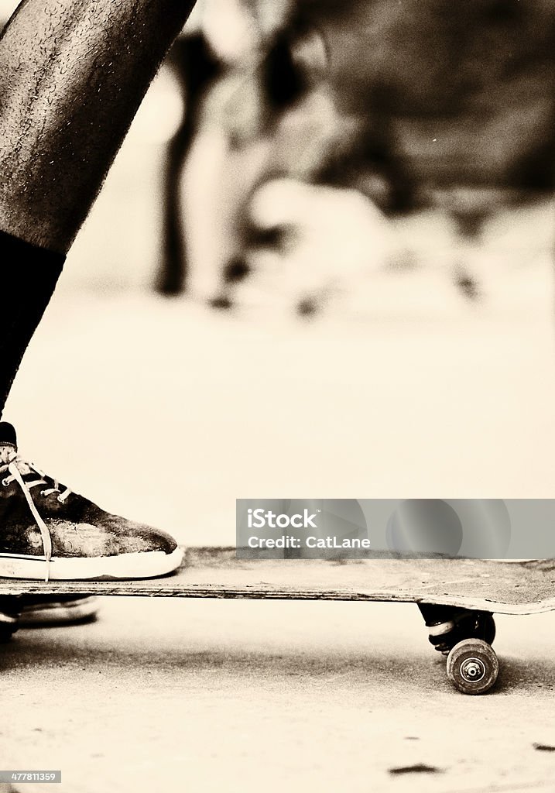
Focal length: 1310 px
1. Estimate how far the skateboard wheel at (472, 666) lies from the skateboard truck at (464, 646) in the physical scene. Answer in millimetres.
Approximately 22 millimetres
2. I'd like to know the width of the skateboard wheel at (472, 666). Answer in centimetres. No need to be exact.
Approximately 5 centimetres
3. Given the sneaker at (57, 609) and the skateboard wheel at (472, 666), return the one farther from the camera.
The sneaker
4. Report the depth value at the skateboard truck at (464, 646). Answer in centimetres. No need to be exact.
Approximately 123 centimetres
